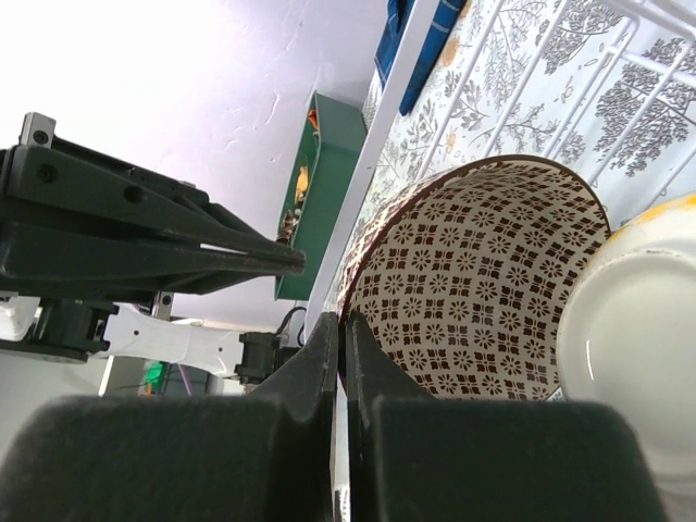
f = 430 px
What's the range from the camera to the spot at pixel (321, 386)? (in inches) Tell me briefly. Looking through the camera, the spot at pixel (321, 386) is about 3.2in away.
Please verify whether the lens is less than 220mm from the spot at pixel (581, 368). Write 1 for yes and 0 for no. 1
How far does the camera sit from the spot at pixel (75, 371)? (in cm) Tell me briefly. Looking through the camera, the spot at pixel (75, 371) is about 264.0cm away.
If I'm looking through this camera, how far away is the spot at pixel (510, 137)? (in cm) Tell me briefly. In this image, the depth of the spot at pixel (510, 137) is roughly 30.2cm.
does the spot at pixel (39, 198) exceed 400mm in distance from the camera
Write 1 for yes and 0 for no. 0
